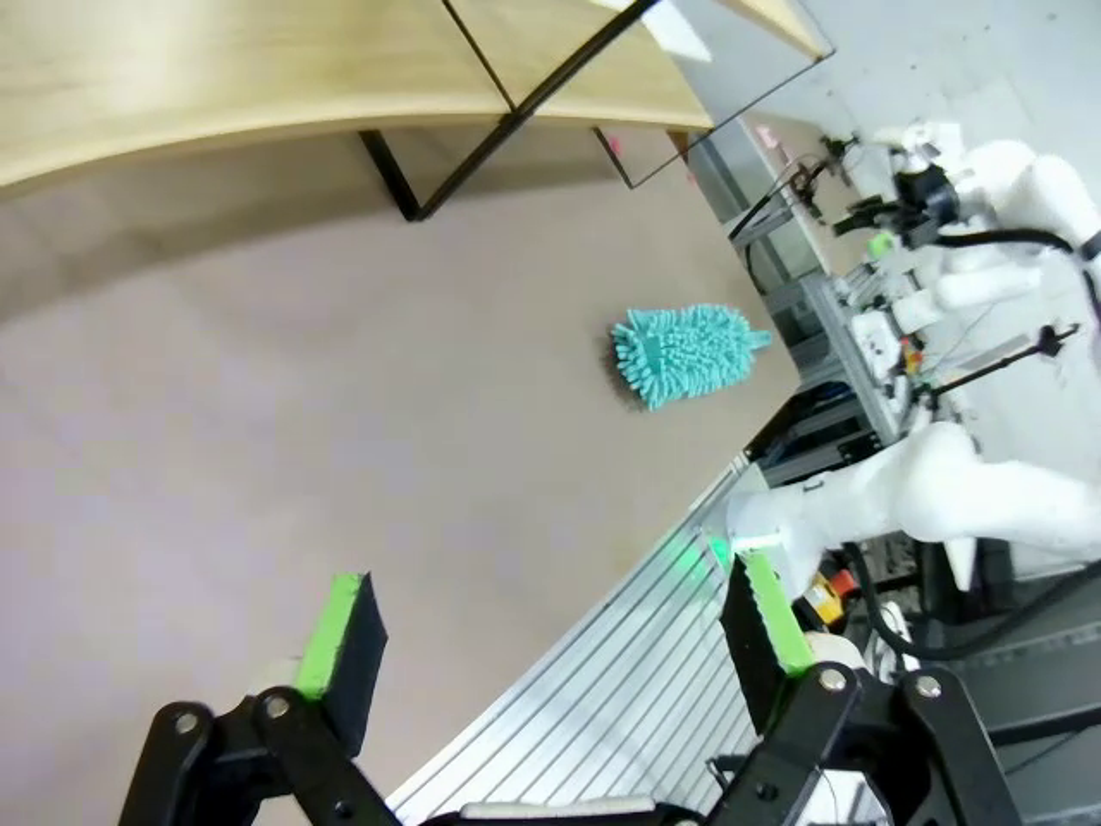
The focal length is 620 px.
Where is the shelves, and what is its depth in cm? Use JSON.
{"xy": [260, 69], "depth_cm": 30.5}
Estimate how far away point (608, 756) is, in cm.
68.9
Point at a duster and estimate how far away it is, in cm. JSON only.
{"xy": [685, 351], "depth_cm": 72.9}
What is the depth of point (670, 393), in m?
0.710
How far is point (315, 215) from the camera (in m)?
0.493
